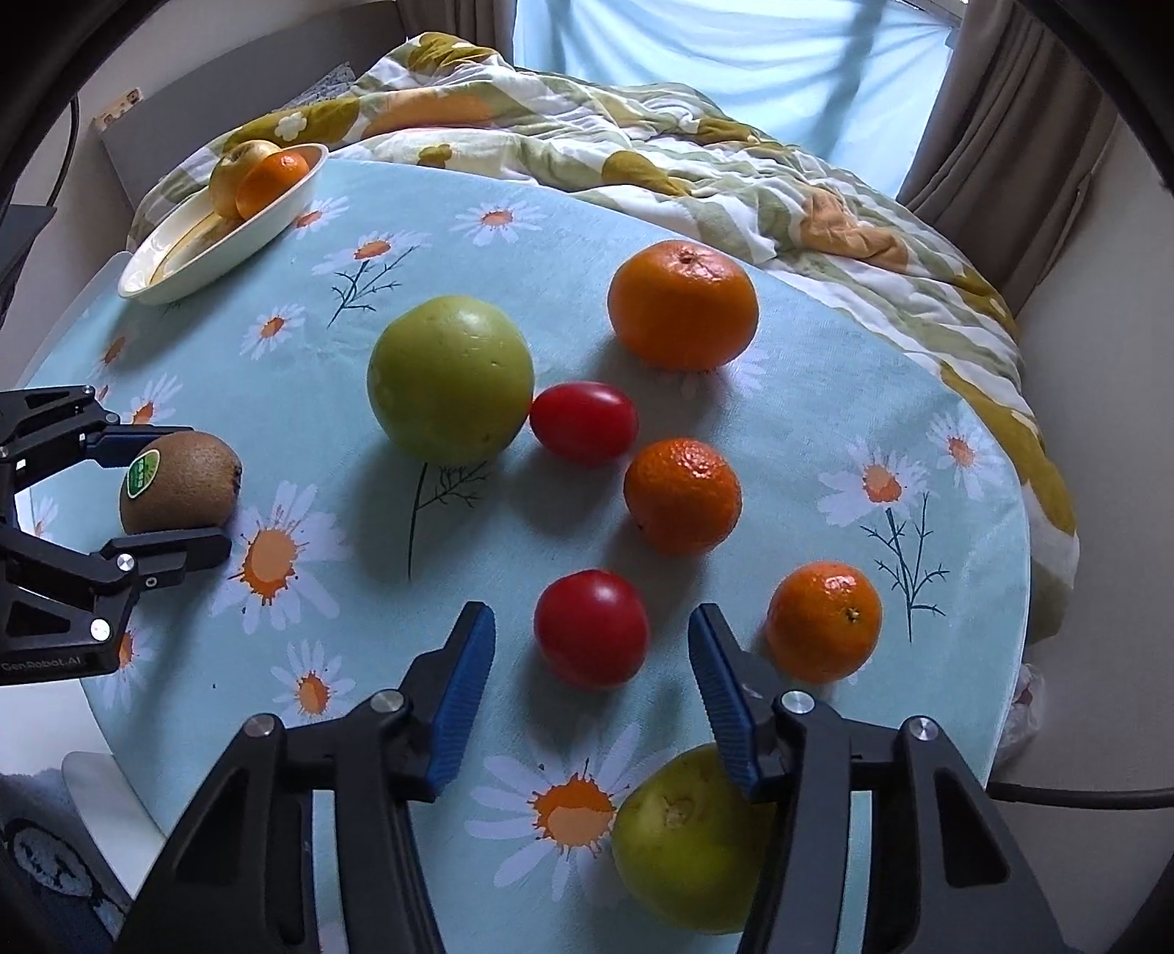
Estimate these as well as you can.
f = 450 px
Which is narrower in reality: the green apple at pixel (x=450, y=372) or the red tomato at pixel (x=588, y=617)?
the red tomato
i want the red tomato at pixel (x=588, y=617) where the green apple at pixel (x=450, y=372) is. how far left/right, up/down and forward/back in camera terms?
3.8 centimeters left / 6.5 centimeters up / 0.5 centimeters forward
